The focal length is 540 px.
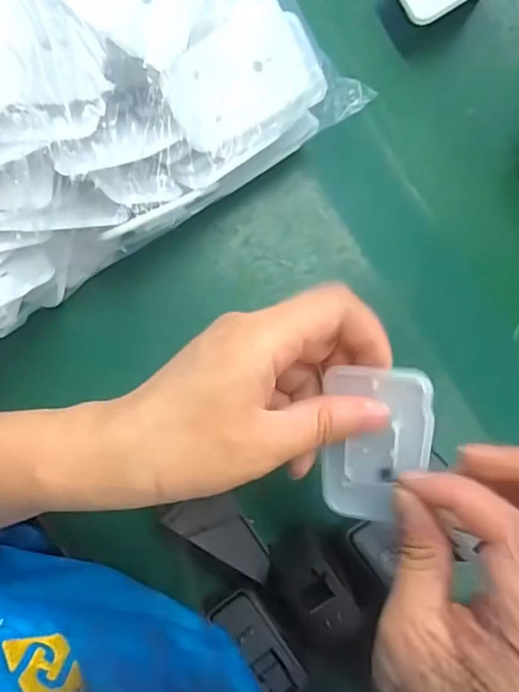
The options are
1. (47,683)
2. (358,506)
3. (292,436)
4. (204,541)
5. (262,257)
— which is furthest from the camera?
(262,257)

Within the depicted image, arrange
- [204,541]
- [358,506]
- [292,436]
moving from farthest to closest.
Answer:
[204,541] → [358,506] → [292,436]

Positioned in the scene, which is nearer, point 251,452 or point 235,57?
point 251,452

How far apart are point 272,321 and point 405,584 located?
4.57 inches

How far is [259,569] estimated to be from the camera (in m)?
0.281

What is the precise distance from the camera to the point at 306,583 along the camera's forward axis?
29.0 centimetres

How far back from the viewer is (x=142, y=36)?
0.833 feet

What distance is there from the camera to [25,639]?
0.577ft

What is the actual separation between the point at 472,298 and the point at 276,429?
8.07 inches

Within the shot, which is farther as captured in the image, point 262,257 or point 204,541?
point 262,257

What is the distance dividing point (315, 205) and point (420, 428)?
17.2cm

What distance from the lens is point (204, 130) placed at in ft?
0.903

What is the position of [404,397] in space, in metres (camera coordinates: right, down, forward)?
(0.057, 0.021, 0.220)

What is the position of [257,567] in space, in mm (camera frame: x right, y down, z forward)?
(-1, 119, 281)

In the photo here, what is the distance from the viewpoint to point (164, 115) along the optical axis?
269mm

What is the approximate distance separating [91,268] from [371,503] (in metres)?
0.196

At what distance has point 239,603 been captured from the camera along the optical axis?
29.4cm

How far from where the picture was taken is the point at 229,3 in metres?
0.267

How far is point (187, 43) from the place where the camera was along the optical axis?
263 millimetres

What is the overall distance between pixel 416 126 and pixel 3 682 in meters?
0.359

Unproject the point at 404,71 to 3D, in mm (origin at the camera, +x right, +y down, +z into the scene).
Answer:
(88, -167, 361)

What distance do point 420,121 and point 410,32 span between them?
56 mm

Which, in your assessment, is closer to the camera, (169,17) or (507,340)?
(169,17)
